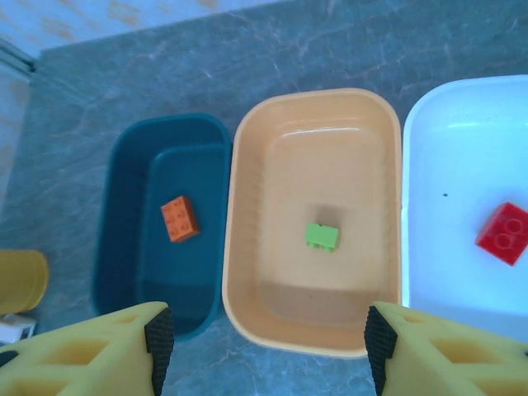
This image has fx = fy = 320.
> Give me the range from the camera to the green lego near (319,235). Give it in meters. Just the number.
0.322
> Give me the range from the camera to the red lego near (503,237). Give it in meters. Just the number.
0.278
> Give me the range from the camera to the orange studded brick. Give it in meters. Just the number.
0.394
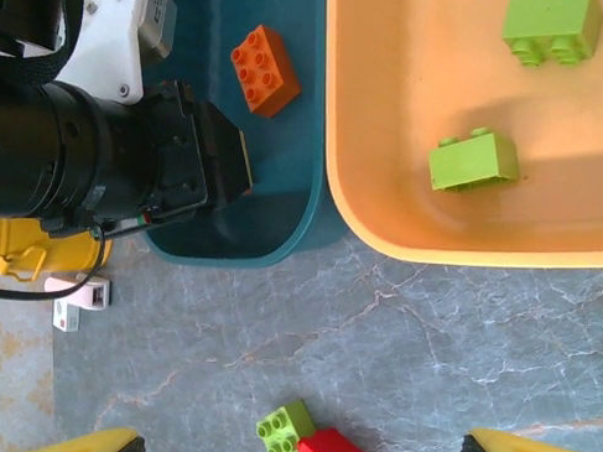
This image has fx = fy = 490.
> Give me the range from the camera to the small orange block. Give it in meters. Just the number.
0.309
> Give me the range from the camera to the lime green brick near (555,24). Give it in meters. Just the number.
0.195
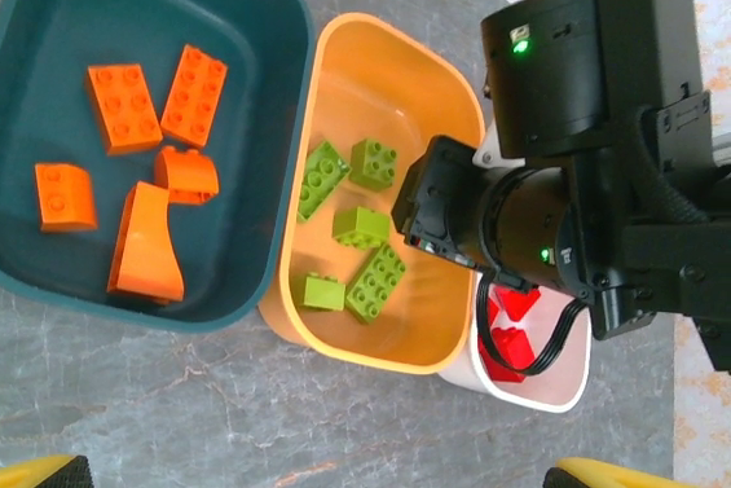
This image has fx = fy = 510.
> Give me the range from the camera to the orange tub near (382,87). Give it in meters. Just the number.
0.425
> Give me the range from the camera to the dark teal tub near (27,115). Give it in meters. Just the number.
0.295
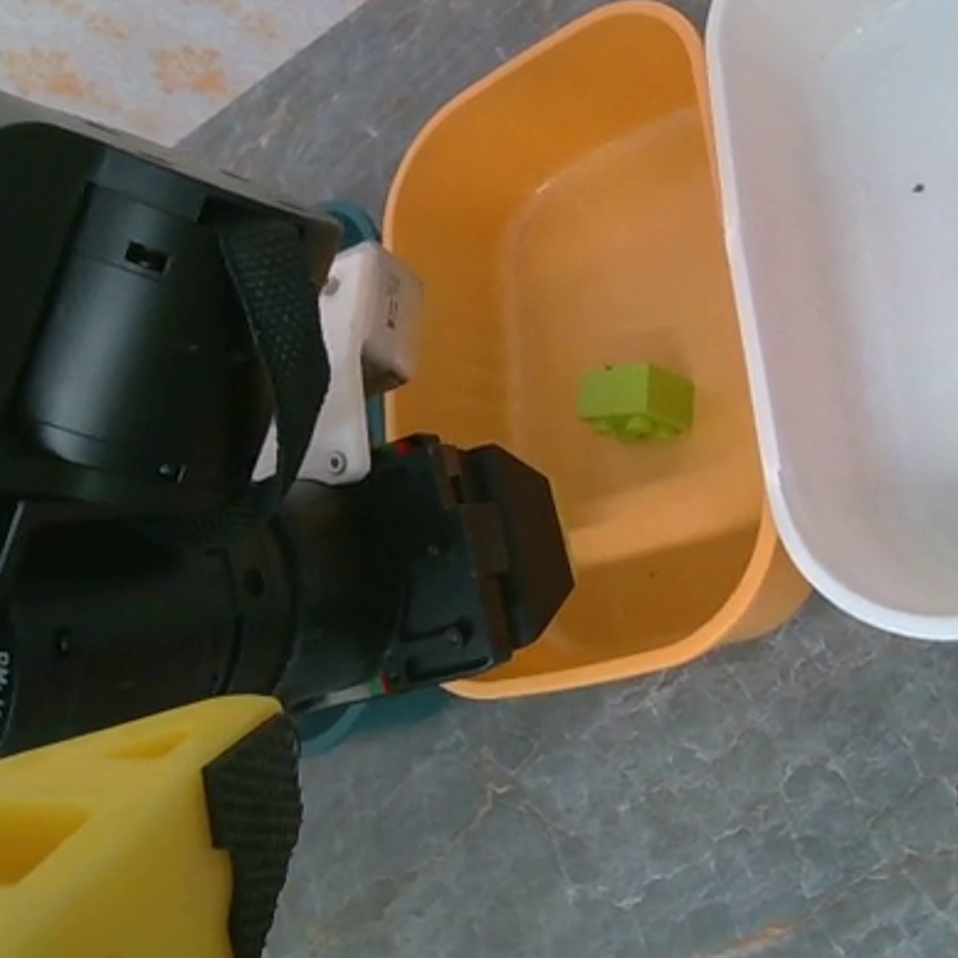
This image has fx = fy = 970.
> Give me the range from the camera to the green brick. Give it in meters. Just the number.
0.348
